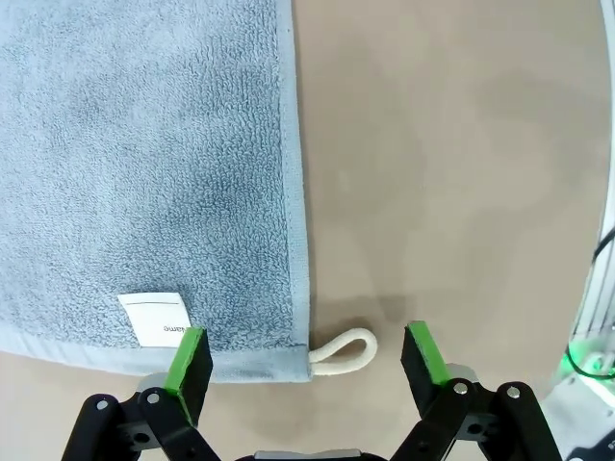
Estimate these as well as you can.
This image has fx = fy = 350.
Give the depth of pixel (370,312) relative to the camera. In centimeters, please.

About 15 cm.

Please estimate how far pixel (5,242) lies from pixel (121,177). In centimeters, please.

About 9 cm.

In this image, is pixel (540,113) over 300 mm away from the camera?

No.

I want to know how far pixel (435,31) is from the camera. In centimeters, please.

About 12 cm.

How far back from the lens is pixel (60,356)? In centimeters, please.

About 16 cm.

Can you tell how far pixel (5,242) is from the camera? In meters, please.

About 0.14 m.

